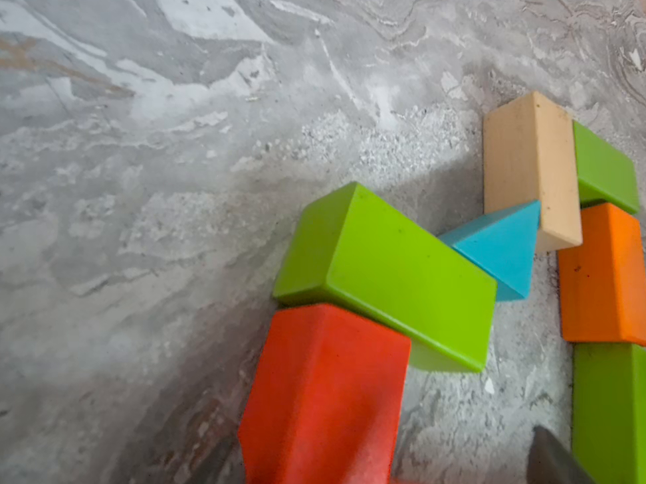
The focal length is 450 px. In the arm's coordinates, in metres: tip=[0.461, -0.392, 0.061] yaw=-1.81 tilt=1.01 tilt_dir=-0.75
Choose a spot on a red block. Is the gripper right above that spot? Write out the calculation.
Red block: at (327, 424)
Spot straight below the gripper: (366, 445)
Offset right in the picture ~ -0.010 m
Offset up in the picture ~ 0.005 m
Picture right, in the arm's axes = (cos(yaw), sin(yaw)) = (cos(-1.81), sin(-1.81)) = (-0.237, -0.972)
Picture up, in the arm's axes = (-sin(yaw), cos(yaw)) = (0.972, -0.237)
Move = offset right * picture right + offset up * picture up = -0.010 * (-0.237, -0.972) + 0.005 * (0.972, -0.237) = (0.007, 0.009) m
Goal = tip + move = (0.461, -0.392) + (0.007, 0.009) = (0.468, -0.383) m
Length of the move = sqrt(0.007**2 + 0.009**2) = 0.011 m
Lined up (within 0.02 m)? 0.011 < 0.02, so yes
